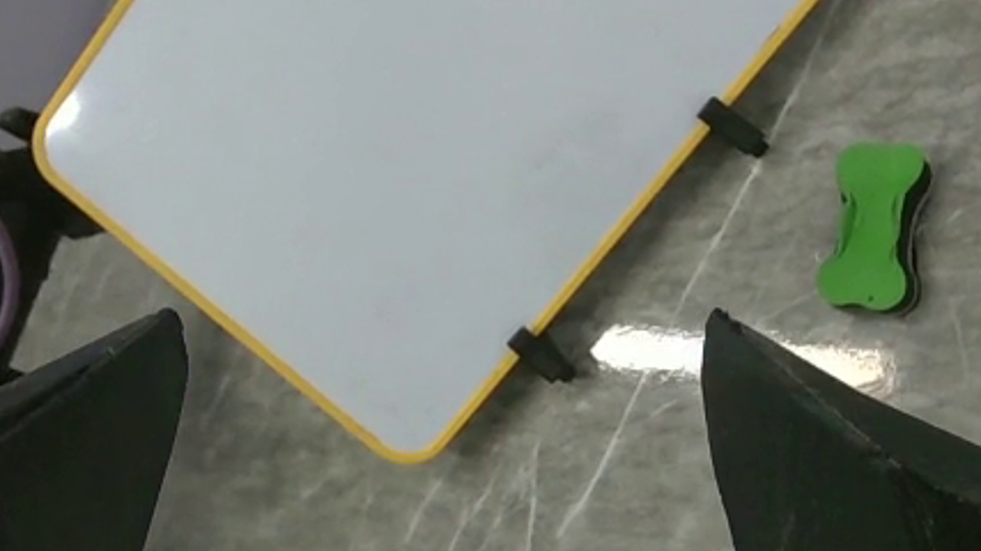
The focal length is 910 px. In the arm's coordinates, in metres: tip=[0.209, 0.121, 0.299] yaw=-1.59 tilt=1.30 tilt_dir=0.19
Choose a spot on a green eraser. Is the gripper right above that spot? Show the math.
Green eraser: pixel (869, 274)
Where the gripper would land: (888, 473)
Error right in the image: about 0.008 m, after correcting for the viewing angle (in raw pixels, the point is left of the landing spot)
Error up in the image: about 0.080 m
Image right, in the arm's axes = (cos(yaw), sin(yaw)) = (cos(-1.59), sin(-1.59)) = (-0.019, -1.000)
Image up, in the arm's axes = (-sin(yaw), cos(yaw)) = (1.000, -0.019)
Move = error right * image right + error up * image up = 0.008 * (-0.019, -1.000) + 0.080 * (1.000, -0.019) = (0.080, -0.010) m
Goal = tip + move = (0.209, 0.121) + (0.080, -0.010) = (0.289, 0.111) m
Length of the move = sqrt(0.080^2 + (-0.010)^2) = 0.081 m
Lined up (within 0.02 m)? 0.081 >= 0.02, so no
